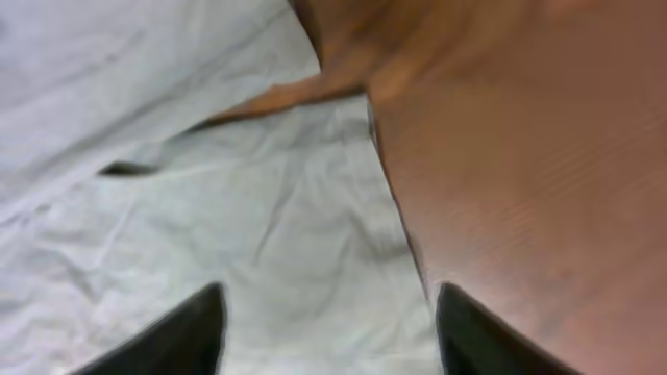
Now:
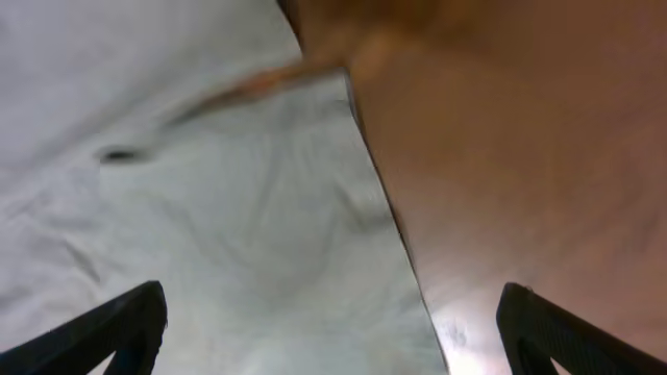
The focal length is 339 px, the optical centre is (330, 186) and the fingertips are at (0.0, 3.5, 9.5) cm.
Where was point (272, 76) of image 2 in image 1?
[288, 93]
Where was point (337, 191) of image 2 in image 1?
[351, 216]
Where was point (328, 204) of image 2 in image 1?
[341, 230]
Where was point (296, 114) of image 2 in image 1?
[312, 132]
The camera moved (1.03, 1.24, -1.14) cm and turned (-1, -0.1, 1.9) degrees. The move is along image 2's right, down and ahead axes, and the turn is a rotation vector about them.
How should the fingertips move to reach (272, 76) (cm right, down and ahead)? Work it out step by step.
In image 1: (288, 93)
Lens distortion: small
With the camera's turn undone = (288, 93) rotated by (1, 0.1, -1.9) degrees = (285, 88)
Shift in x = 285 - 272 = 13 px
Pixels from centre = 285 - 330 = -45 px
Depth = (focal length * move right - pixels from centre * move ahead) / shift = (339 * 1.03 - (-45) * (-1.14)) / 13 = (349.17 - 51.3) / 13 = 297.87 / 13 = 22.9 cm
Right of the camera = (x - centre x) * depth / focal length = (272 - 330) * 22.9 / 339 = -3.9 cm
Down from the camera = (y - centre y) * depth / focal length = (76 - 186) * 22.9 / 339 = -7.4 cm
Offset = (right, down, depth) - fingertips = (-3.9, -7.4, 22.9) - (0.0, 3.5, 9.5) = (-3.9, -10.9, 13.4) cm
Between the fingers? no
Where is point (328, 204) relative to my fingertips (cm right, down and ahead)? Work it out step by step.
In image 1: (341, 230)
Lens distortion: small
With the camera's turn undone = (341, 230) rotated by (1, 0.1, -1.9) degrees = (343, 224)
Shift in y = 224 - 204 = 20 px
Pixels from centre = 224 - 186 = 38 px
Depth = (focal length * move down - pixels from centre * move ahead) / shift = (339 * 1.24 - 38 * (-1.14)) / 20 = (420.36 - (-43.32)) / 20 = 463.68 / 20 = 23.2 cm
Right of the camera = (x - centre x) * depth / focal length = (328 - 330) * 23.2 / 339 = -0.1 cm
Down from the camera = (y - centre y) * depth / focal length = (204 - 186) * 23.2 / 339 = 1.2 cm
Offset = (right, down, depth) - fingertips = (-0.1, 1.2, 23.2) - (0.0, 3.5, 9.5) = (-0.1, -2.3, 13.7) cm
Between the fingers? no
